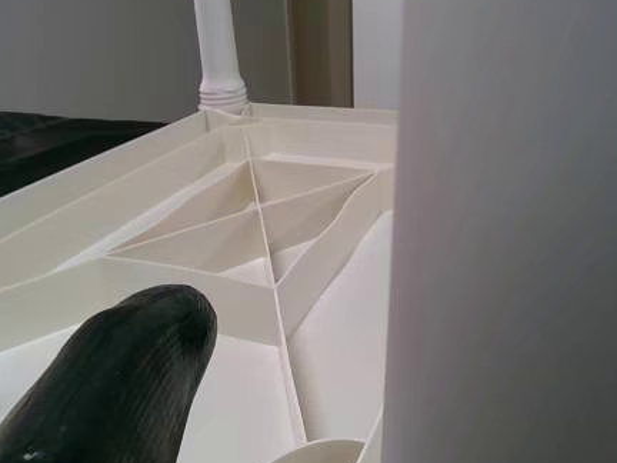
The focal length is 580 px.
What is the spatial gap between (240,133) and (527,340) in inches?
19.42

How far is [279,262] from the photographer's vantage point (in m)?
0.36

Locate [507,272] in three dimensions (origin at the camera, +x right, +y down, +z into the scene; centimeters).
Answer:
(2.1, 0.4, 5.9)

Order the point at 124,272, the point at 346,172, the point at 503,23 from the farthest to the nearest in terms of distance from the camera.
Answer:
the point at 346,172 > the point at 124,272 > the point at 503,23

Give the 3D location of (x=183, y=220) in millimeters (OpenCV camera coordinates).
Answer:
(-85, -7, 393)

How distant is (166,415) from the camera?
76 mm

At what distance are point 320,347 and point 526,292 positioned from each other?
21.8cm

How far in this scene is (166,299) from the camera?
0.09 metres

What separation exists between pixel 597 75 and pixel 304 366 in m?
0.22

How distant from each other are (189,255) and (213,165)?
0.646 ft

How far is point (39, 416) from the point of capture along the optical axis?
0.06 metres

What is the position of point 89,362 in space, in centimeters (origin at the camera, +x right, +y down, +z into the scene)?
(-2.6, 1.6, 7.0)

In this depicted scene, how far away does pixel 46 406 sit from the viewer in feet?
0.21

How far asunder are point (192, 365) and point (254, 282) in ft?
0.83

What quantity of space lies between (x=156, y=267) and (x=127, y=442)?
235 mm

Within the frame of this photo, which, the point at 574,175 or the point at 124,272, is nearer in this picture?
the point at 574,175

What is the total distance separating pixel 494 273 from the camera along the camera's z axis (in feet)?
0.20

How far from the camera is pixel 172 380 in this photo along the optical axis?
0.257 ft

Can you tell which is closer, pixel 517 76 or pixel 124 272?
pixel 517 76

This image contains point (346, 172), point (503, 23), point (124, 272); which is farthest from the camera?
point (346, 172)

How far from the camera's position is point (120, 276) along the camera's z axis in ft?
1.00

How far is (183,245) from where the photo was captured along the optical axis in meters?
0.33

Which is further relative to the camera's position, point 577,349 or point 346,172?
point 346,172
